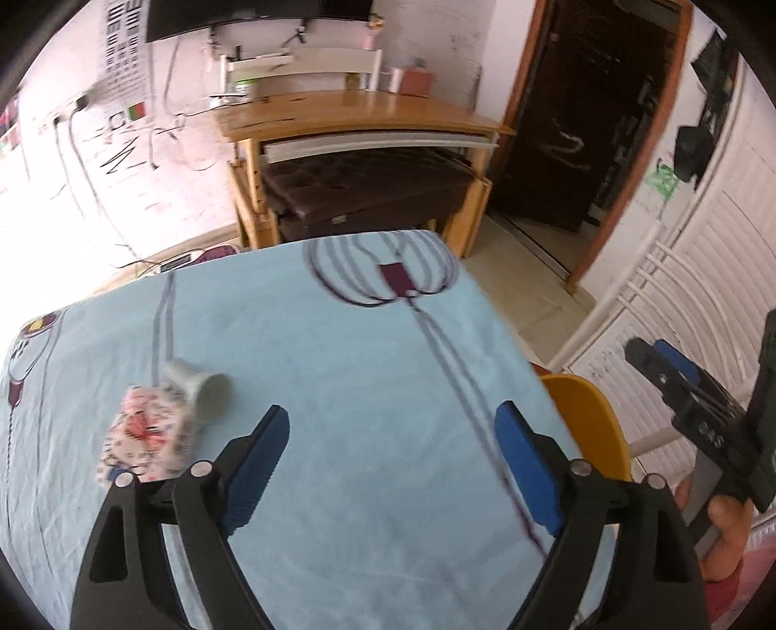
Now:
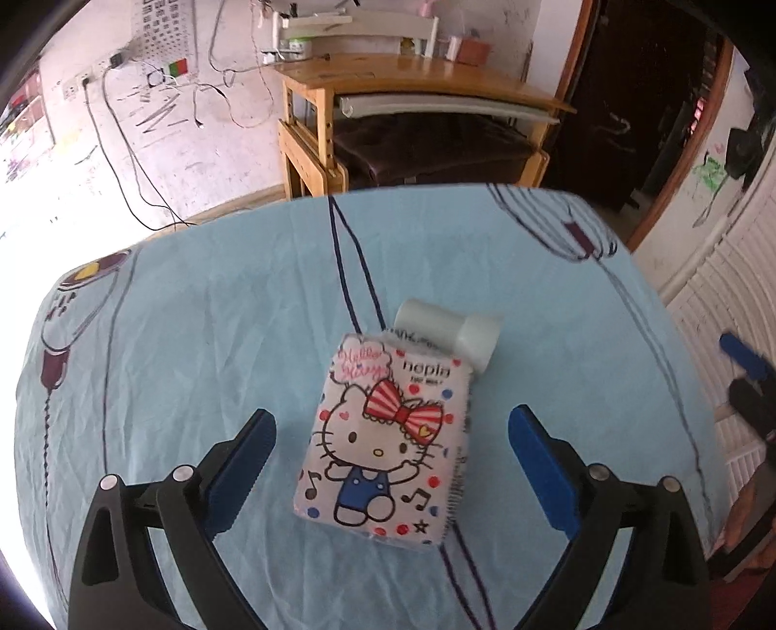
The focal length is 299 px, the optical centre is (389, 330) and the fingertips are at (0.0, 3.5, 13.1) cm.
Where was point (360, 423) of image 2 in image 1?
[123, 436]
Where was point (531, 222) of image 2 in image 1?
[333, 273]
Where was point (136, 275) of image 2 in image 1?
[61, 332]
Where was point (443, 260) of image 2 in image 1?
[223, 323]
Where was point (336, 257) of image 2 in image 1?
[156, 324]
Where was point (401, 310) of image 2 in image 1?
[166, 367]
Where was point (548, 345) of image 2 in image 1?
[293, 394]
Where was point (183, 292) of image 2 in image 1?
[80, 348]
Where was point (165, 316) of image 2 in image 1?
[69, 365]
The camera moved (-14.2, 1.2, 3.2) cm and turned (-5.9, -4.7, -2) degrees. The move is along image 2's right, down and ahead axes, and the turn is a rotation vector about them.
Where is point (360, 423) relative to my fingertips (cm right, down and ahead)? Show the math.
Match in image 1: (123, 436)
Lens distortion: too large to triangulate
Estimated depth ≈ 10.3 cm
Right of the camera = (x - centre x) × depth / focal length = (360 - 389) × 10.3 / 299 = -1.0 cm
Down from the camera = (y - centre y) × depth / focal length = (423 - 330) × 10.3 / 299 = 3.2 cm
From the fingertips = (right, down, depth) - fingertips = (-1.0, 3.2, 10.3) - (0.0, 3.5, 13.1) = (-1.0, -0.3, -2.8) cm
Would closing now pinch that exact spot? maybe
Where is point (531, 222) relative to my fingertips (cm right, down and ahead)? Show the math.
Match in image 1: (333, 273)
Lens distortion: too large to triangulate
Estimated depth ≈ 21.5 cm
Right of the camera ≈ 11.7 cm
Down from the camera ≈ -8.9 cm
From the fingertips = (right, down, depth) - fingertips = (11.7, -8.9, 21.5) - (0.0, 3.5, 13.1) = (11.7, -12.4, 8.4) cm
Would closing now pinch that exact spot? no
